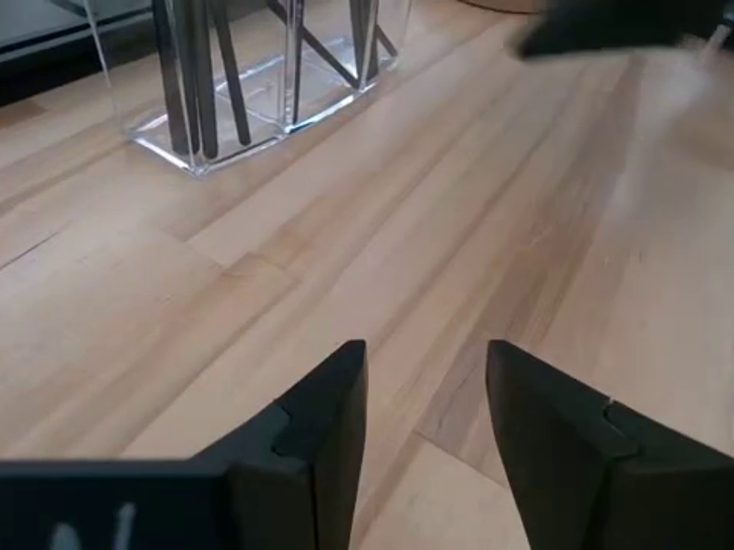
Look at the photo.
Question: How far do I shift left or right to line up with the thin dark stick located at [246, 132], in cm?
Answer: Left by 7.8 cm

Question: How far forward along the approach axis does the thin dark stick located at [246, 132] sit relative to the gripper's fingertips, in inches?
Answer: Approx. 6.1 in

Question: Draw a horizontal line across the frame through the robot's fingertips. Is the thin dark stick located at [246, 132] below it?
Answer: No

